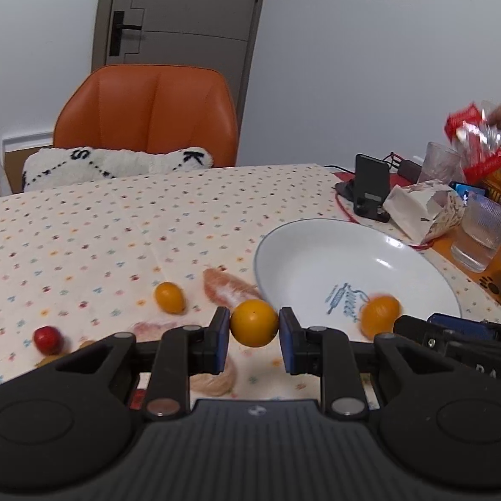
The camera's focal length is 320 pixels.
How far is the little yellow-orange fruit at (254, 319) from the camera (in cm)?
14.7
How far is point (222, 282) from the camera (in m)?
0.266
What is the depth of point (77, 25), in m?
1.061
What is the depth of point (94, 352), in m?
0.083
